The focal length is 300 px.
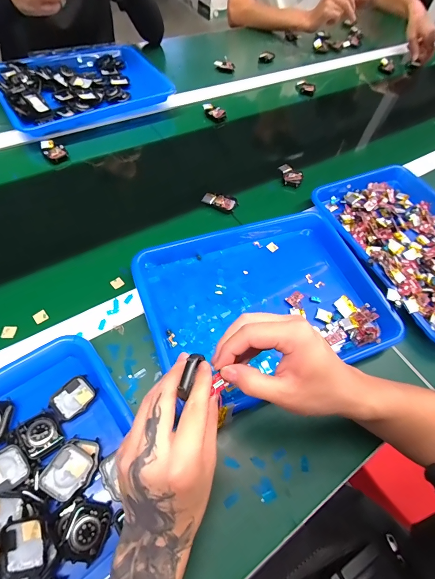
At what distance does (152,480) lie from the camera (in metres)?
0.201

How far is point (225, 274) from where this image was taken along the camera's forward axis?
45.5cm

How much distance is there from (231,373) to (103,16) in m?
0.985

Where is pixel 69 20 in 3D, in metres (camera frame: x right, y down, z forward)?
(-0.366, -0.669, 0.748)

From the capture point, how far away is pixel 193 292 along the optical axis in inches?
17.05

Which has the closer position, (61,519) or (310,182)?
(61,519)

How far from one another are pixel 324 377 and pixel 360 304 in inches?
10.24

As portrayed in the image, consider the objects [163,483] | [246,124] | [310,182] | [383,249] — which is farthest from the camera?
[310,182]

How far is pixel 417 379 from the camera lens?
16.41 inches

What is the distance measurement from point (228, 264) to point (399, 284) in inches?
10.07

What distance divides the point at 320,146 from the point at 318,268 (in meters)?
1.230

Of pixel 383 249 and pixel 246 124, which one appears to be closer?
pixel 383 249

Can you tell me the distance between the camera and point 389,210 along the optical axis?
1.821 feet

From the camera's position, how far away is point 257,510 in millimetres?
318

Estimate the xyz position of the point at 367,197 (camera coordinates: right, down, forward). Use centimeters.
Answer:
(28.0, -17.3, 56.4)

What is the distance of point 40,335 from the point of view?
1.266 feet

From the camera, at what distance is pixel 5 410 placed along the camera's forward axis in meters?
0.321

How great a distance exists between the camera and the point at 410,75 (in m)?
0.919

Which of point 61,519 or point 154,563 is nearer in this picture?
point 154,563

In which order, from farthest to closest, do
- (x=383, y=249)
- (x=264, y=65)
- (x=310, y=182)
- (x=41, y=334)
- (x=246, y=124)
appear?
(x=310, y=182) > (x=246, y=124) > (x=264, y=65) > (x=383, y=249) > (x=41, y=334)

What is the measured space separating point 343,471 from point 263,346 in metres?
0.208

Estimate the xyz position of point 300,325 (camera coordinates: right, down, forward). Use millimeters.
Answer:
(68, 29, 245)

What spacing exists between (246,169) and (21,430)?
1.385 meters
